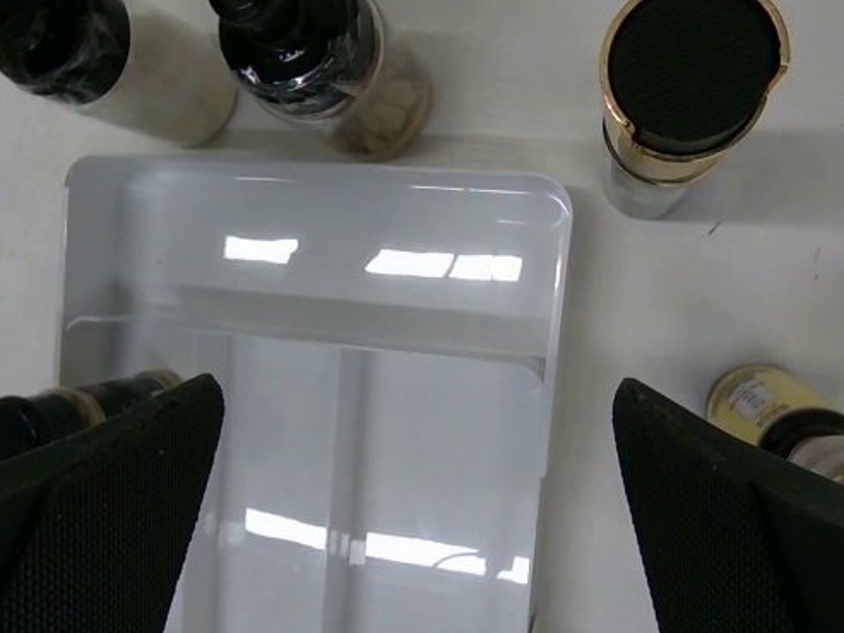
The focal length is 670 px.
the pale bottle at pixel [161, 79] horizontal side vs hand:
left
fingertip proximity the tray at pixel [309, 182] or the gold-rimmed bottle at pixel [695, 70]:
gold-rimmed bottle
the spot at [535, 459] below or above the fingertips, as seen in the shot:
below
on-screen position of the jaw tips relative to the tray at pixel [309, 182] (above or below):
below
